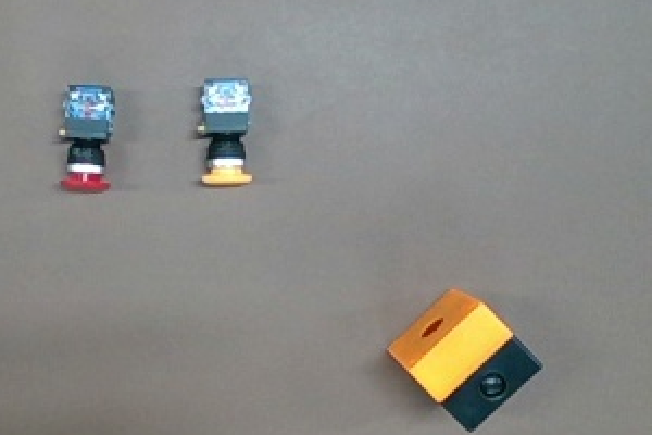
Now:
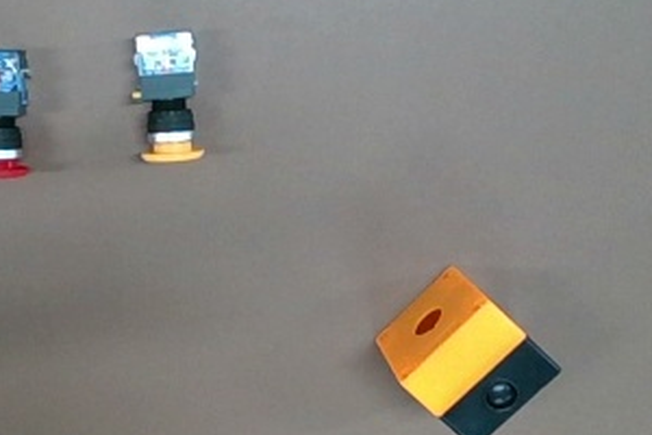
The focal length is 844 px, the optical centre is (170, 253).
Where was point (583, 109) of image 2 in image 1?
[559, 164]
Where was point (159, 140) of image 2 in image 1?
[217, 164]
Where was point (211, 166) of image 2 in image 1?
[258, 193]
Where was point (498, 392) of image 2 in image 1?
[490, 383]
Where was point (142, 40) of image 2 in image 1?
[209, 85]
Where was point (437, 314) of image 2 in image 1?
[440, 321]
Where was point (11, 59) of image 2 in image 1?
[104, 94]
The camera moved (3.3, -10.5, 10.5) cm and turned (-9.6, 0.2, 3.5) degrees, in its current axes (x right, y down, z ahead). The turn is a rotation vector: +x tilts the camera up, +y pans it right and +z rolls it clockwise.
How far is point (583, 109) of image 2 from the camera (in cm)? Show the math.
In image 1: (559, 164)
Lens distortion: small
Without the rotation = (559, 164) rotated by (9.6, -0.2, -3.5) degrees = (558, -7)
Parallax in y = -7 - 109 = -116 px
Pixels from centre = -7 - 253 = -260 px
Depth = (focal length * move down - pixels from centre * move ahead) / parallax = (844 * (-10.5) - (-260) * 10.5) / (-116) = (-8862 - (-2730)) / (-116) = -6132 / (-116) = 52.9 cm
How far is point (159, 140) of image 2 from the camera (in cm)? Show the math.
In image 1: (217, 164)
Lens distortion: small
Without the rotation = (217, 164) rotated by (9.6, -0.2, -3.5) degrees = (205, 14)
Parallax in y = 14 - 140 = -126 px
Pixels from centre = 14 - 253 = -239 px
Depth = (focal length * move down - pixels from centre * move ahead) / parallax = (844 * (-10.5) - (-239) * 10.5) / (-126) = (-8862 - (-2509.5)) / (-126) = -6352.5 / (-126) = 50.4 cm
